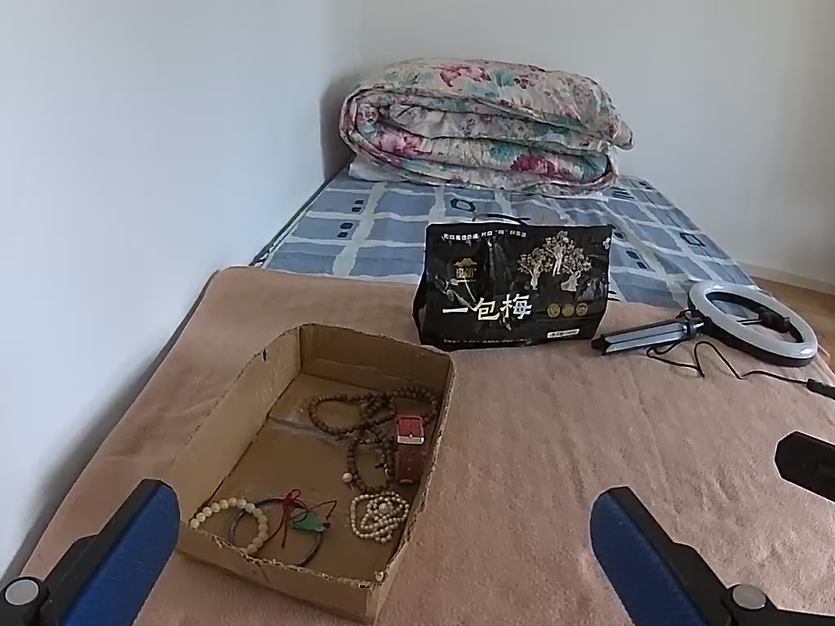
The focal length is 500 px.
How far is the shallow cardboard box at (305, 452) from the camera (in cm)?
40.9
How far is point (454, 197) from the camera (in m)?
1.139
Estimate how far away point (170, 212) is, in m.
0.558
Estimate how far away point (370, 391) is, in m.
0.512
